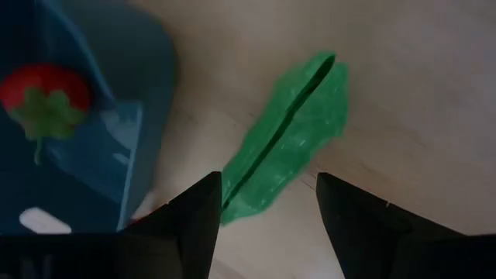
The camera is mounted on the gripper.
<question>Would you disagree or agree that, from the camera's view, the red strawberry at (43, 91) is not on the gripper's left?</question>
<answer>Disagree</answer>
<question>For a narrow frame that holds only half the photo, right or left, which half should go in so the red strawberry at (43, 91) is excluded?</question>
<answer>Right</answer>
